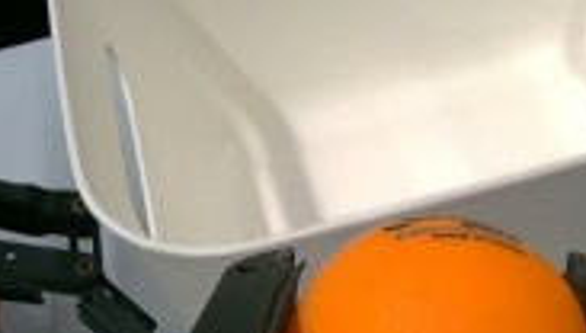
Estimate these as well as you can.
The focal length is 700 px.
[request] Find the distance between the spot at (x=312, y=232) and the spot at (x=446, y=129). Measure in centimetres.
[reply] ~22.5 centimetres
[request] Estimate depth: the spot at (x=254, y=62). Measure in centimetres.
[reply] ~33.6 centimetres
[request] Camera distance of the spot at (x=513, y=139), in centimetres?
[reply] ~33.8 centimetres
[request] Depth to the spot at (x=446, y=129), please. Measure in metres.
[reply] ~0.348 metres
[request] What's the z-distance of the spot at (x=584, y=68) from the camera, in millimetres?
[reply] ~356 millimetres
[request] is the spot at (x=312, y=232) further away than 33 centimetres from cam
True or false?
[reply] False
